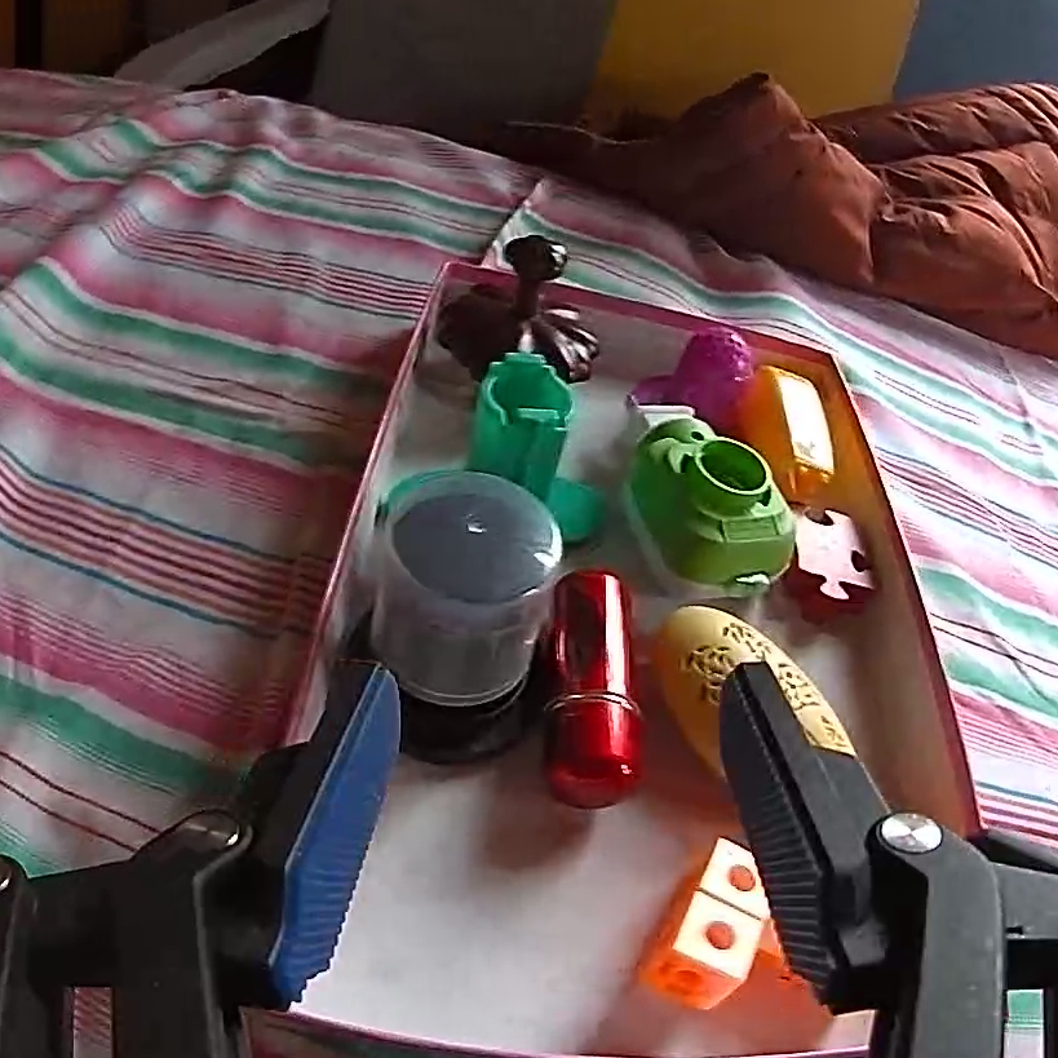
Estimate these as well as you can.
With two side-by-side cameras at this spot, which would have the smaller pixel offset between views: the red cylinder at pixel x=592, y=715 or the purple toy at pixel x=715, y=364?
The purple toy.
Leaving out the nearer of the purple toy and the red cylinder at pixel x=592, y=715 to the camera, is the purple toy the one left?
Yes.
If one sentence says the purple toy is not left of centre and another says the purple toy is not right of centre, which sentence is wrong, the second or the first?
The second.
